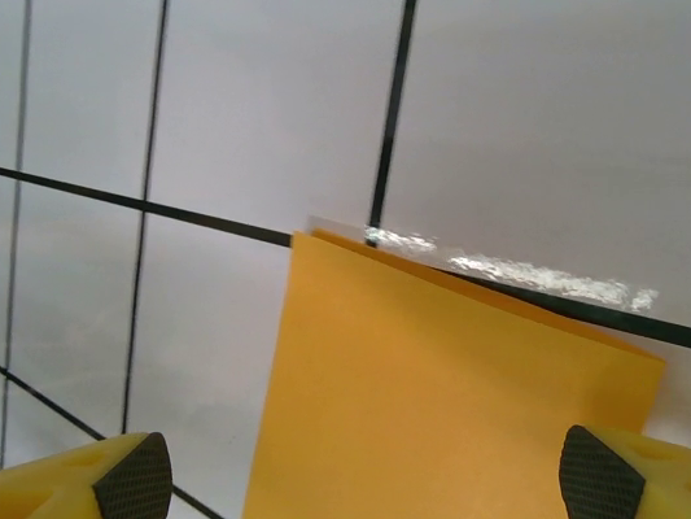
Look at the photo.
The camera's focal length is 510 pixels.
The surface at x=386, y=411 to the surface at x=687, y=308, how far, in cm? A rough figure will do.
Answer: The segment joining the surface at x=386, y=411 and the surface at x=687, y=308 has a length of 7 centimeters.
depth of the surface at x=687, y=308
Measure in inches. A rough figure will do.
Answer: The distance between the lens and the surface at x=687, y=308 is 4 inches.
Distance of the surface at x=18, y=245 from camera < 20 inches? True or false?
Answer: True.
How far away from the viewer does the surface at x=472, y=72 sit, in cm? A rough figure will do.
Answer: In camera coordinates, the surface at x=472, y=72 has a depth of 12 centimeters.
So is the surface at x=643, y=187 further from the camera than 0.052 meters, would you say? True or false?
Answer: True.
